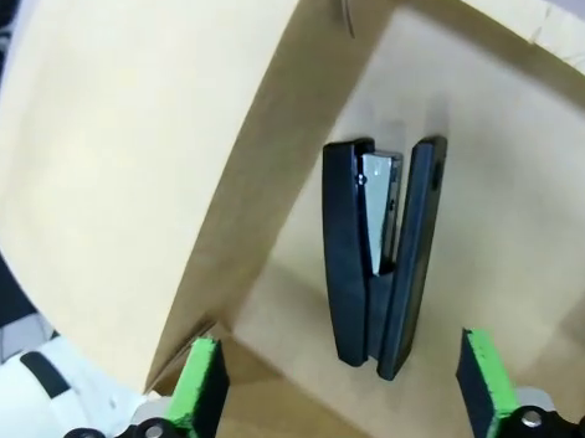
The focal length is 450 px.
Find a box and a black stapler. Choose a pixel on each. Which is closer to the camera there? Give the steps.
Box: pixel (170, 108), depth ≈ 16.7 cm
Black stapler: pixel (374, 288), depth ≈ 21.5 cm
Depths: 16.7 < 21.5
Answer: box
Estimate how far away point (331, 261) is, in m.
0.220
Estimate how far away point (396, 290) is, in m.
0.208
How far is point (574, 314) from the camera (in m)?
0.201
